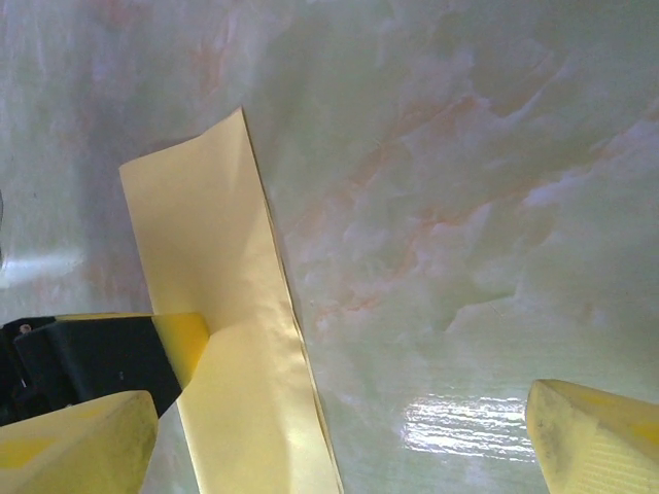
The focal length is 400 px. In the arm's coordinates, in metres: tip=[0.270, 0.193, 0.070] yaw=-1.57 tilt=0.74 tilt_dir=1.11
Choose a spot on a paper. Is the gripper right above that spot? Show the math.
Paper: at (254, 427)
Where the gripper would land: (445, 334)
Gap right in the picture ~ -0.104 m
Gap up in the picture ~ -0.072 m
Picture right, in the arm's axes = (cos(yaw), sin(yaw)) = (cos(-1.57), sin(-1.57)) = (0.001, -1.000)
Picture up, in the arm's axes = (-sin(yaw), cos(yaw)) = (1.000, 0.001)
Move = gap right * picture right + gap up * picture up = -0.104 * (0.001, -1.000) + (-0.072) * (1.000, 0.001) = (-0.072, 0.104) m
New position = tip + move = (0.270, 0.193) + (-0.072, 0.104) = (0.198, 0.297) m
Length of the move = sqrt((-0.072)**2 + 0.104**2) = 0.126 m
Lined up (within 0.02 m)? 0.126 >= 0.02, so no
